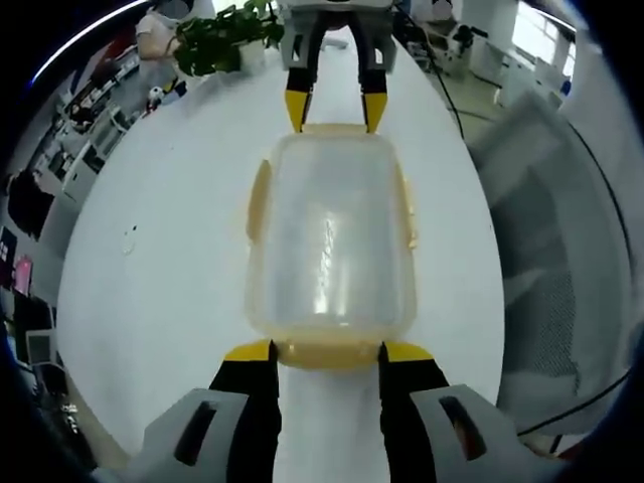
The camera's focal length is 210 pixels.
- Say whether the white table at 161,261 is located less than 40 centimeters from the camera that shot this.
- Yes.
- Compared to the yellow end latch at 331,352, how much farther from the lens is pixel 215,110?
- 29.4 centimeters.
- Is pixel 469,265 at less than 11 centimeters from the camera?
- No.
- If I'm looking through this camera, how far away is pixel 455,373?
- 16.4 centimeters.
